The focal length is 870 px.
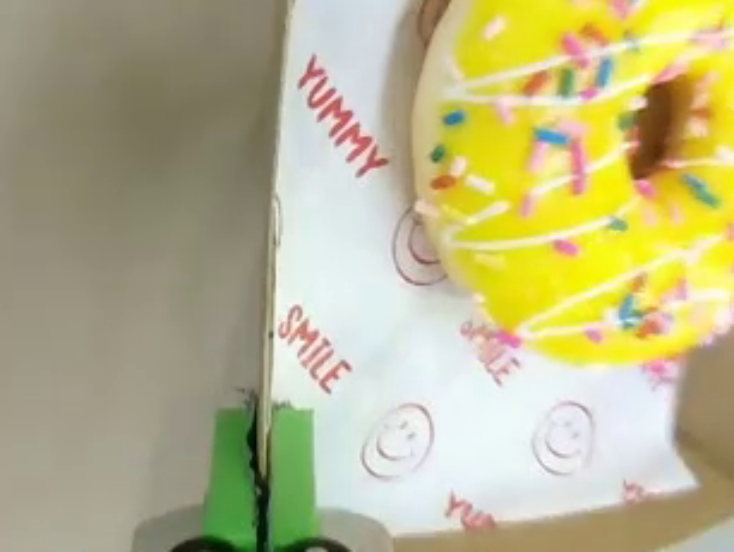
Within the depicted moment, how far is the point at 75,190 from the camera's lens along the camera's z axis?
1.120 ft

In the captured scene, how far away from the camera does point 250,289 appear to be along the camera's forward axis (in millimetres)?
389

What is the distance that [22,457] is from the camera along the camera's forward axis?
1.205ft

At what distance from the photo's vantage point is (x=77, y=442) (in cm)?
37.7

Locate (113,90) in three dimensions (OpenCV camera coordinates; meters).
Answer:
(-0.102, -0.076, 0.336)

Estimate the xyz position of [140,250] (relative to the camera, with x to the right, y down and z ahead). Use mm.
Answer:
(-97, -10, 362)

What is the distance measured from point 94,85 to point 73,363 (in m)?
0.123

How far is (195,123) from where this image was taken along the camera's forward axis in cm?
35.4

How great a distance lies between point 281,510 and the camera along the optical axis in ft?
0.393

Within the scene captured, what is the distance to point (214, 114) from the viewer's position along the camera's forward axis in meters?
0.357

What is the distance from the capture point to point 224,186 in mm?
369

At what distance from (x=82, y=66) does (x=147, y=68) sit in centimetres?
2.7

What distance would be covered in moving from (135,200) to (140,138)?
0.027m

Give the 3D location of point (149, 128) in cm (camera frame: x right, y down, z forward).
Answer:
(-8.9, -6.1, 34.7)

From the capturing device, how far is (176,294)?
375mm
